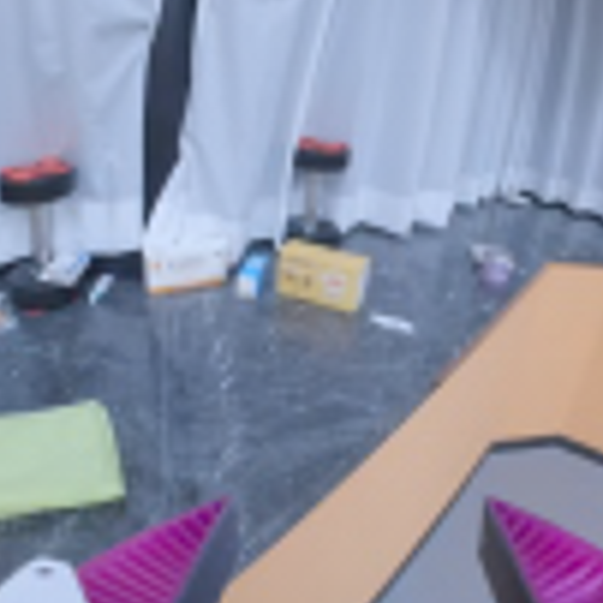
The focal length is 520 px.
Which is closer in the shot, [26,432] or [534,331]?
[26,432]

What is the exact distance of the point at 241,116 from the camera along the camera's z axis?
99.8 centimetres

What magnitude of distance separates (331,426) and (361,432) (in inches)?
1.71

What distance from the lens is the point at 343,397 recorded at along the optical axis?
2.604ft

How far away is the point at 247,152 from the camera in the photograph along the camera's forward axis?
1.043 metres

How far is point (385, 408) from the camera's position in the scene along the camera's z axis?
2.548ft

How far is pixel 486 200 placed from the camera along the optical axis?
6.298 feet

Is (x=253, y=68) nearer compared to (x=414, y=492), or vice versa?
(x=253, y=68)

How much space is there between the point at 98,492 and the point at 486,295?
96.1 centimetres

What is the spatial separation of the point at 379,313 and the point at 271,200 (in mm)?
367

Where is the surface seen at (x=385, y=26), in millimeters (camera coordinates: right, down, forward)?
(187, -671, 1139)

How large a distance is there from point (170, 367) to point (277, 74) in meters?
0.608

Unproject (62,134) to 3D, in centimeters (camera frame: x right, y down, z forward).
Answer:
(-46.7, -31.8, 89.5)

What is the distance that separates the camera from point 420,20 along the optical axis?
117.0cm

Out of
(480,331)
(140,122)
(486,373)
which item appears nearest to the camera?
(140,122)

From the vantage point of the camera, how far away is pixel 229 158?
3.398 feet

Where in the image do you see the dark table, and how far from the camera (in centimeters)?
(295, 391), 80.0 centimeters

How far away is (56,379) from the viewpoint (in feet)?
2.497
